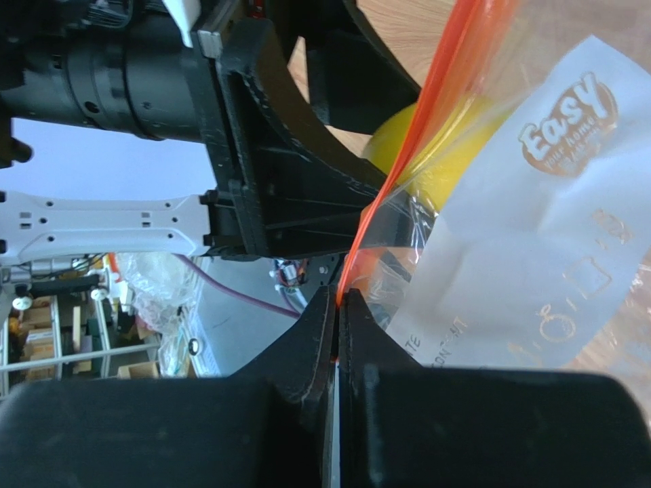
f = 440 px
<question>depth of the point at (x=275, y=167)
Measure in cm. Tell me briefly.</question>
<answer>Somewhere near 16.6 cm.</answer>
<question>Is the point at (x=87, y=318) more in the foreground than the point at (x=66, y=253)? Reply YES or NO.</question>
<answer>NO</answer>
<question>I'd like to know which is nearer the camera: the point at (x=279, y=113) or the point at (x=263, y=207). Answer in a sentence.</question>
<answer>The point at (x=279, y=113) is the nearer one.</answer>
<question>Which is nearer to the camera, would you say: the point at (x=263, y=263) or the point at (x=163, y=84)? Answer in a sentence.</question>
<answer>The point at (x=163, y=84) sits closer.</answer>
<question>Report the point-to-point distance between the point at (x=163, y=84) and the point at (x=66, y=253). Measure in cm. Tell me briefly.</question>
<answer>About 32.9 cm.</answer>
